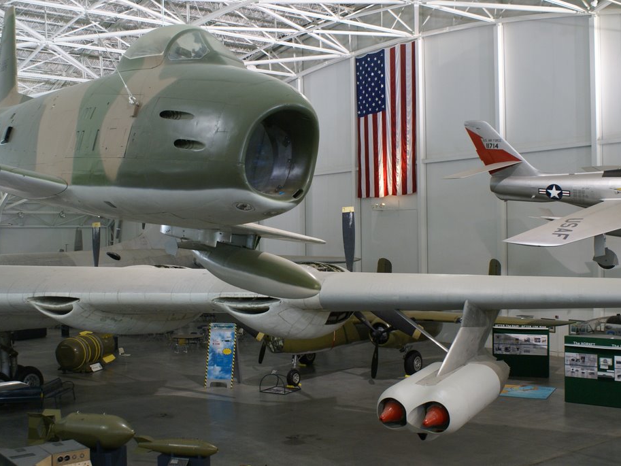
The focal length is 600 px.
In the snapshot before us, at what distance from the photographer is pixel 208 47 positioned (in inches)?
182

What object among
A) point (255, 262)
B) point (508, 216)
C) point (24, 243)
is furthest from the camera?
point (24, 243)

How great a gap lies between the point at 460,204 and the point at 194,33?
1705 cm

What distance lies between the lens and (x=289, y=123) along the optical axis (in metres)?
4.19

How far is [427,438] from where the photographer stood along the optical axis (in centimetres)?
748

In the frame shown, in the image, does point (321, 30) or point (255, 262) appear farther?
point (321, 30)

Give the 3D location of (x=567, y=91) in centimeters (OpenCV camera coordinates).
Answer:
(779, -429, 1834)

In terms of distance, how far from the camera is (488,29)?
20.1 m

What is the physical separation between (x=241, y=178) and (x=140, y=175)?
74cm

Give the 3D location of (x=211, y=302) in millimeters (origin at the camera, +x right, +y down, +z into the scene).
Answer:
(-1511, 1062, 9181)

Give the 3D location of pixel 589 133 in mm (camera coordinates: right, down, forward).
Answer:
(8173, -2912, 17753)

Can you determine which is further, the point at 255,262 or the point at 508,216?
the point at 508,216

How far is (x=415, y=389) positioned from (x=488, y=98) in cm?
1527

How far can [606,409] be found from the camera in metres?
12.6

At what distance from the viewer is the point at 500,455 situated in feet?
30.7

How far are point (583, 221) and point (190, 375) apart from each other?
33.8 ft

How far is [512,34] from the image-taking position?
19540mm

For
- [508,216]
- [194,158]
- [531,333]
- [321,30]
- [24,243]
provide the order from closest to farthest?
[194,158], [531,333], [508,216], [321,30], [24,243]

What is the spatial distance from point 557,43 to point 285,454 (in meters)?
15.3

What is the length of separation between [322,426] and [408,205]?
492 inches

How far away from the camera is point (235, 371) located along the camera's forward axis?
1536 cm

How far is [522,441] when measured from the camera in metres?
10.1

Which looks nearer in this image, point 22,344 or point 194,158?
point 194,158
